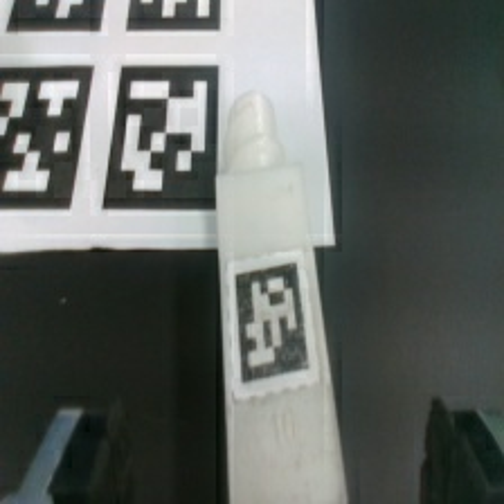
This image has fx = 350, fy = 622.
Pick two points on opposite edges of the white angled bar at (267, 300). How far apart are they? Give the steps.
Real size: about 2.9 cm
Edges: (223, 303), (317, 297)
Apparent size = sqrt((317 - 223)^2 + (303 - 297)^2) = 94 px
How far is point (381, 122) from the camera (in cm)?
16.8
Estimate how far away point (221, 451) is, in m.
0.123
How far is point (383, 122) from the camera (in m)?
0.168
